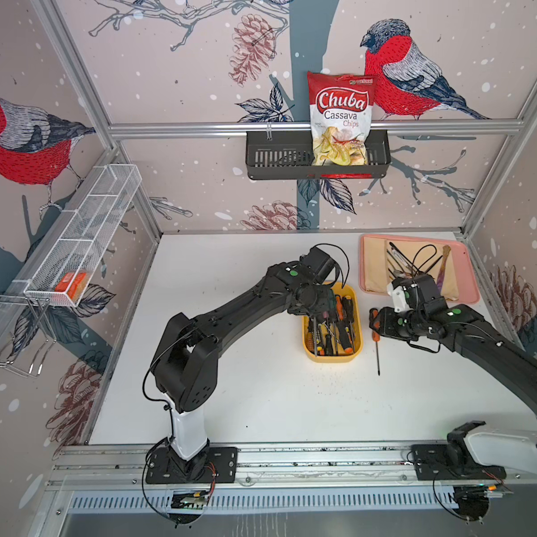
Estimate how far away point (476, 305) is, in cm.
102.8
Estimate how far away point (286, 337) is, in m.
0.96
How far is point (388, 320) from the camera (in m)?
0.75
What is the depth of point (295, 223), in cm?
126.1
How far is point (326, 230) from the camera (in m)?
1.27
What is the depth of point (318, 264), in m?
0.68
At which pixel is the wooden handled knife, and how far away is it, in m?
(447, 248), 1.167 m
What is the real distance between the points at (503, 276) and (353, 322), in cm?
54.6
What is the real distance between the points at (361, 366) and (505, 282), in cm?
57.5
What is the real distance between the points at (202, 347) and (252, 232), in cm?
84.0
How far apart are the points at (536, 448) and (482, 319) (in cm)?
20.0
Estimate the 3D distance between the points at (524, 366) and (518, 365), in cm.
0.7
